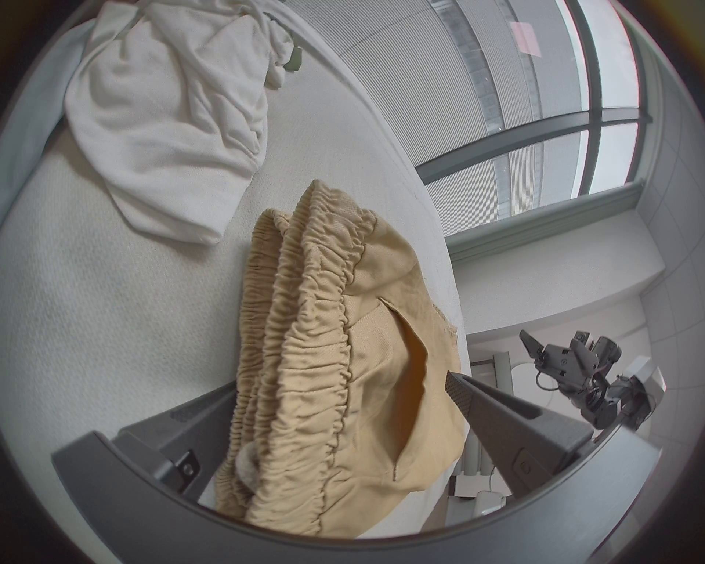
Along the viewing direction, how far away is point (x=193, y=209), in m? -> around 0.062 m
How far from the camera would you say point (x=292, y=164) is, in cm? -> around 12.9 cm
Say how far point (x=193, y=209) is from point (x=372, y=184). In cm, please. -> around 24.5 cm
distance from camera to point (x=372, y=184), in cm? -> around 25.7 cm
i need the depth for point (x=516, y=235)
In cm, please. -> around 142.3 cm
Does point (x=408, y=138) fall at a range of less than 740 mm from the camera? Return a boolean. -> false
